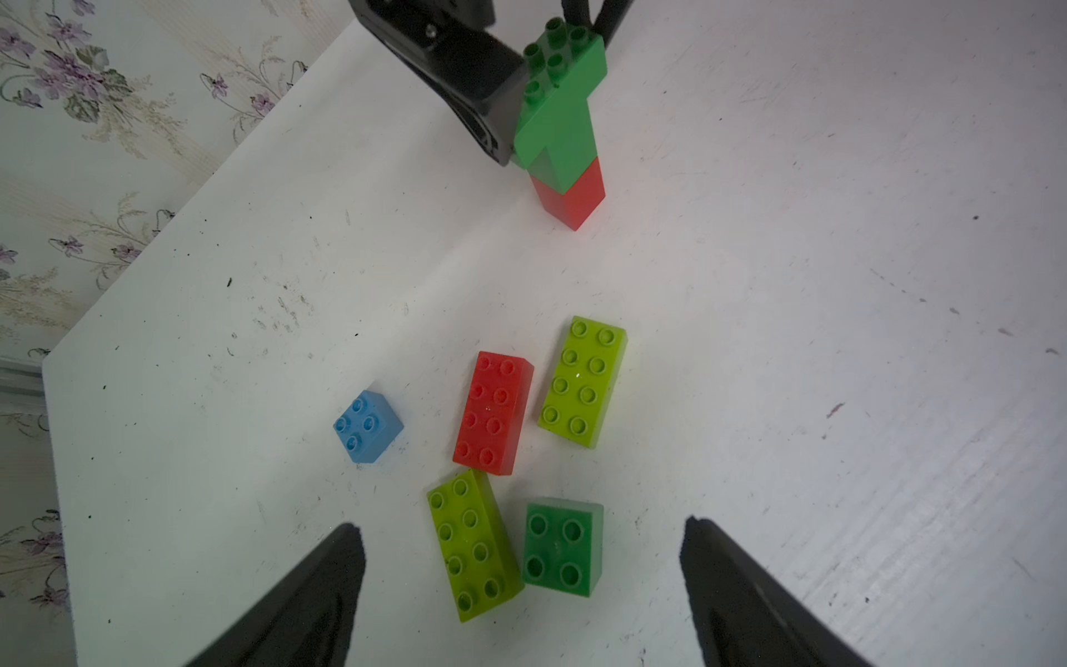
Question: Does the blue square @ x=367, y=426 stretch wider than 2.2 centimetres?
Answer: yes

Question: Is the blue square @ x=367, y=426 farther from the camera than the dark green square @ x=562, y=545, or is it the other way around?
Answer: blue square

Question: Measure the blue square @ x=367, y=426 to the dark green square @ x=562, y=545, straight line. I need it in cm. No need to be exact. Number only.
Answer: 14

